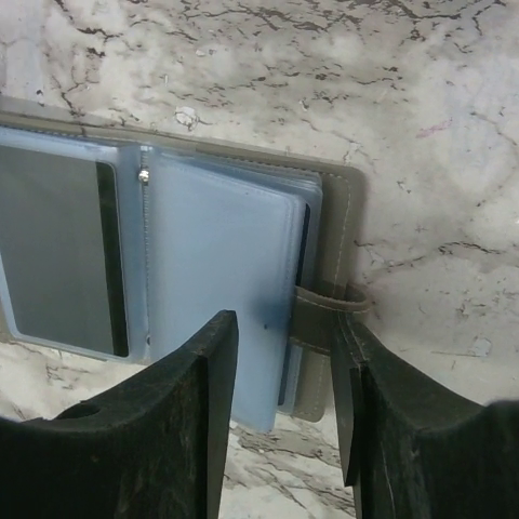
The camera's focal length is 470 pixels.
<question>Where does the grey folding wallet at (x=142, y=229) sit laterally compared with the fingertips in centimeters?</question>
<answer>Left by 5.4 cm.</answer>
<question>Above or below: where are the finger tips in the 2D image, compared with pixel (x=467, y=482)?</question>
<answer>Above.</answer>
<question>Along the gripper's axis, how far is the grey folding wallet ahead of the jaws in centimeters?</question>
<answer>4.1 cm.</answer>
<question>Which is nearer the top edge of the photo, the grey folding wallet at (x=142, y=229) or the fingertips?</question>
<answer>The grey folding wallet at (x=142, y=229).</answer>
